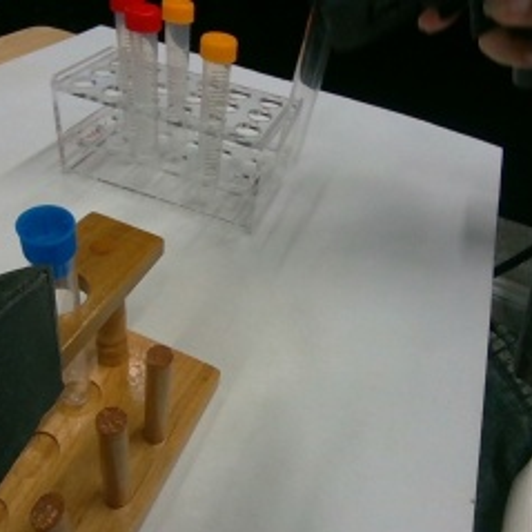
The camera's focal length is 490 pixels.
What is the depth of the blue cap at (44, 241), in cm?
13.4
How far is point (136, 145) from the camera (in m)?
0.342
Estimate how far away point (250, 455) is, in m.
0.224
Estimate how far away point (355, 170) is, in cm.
42.7
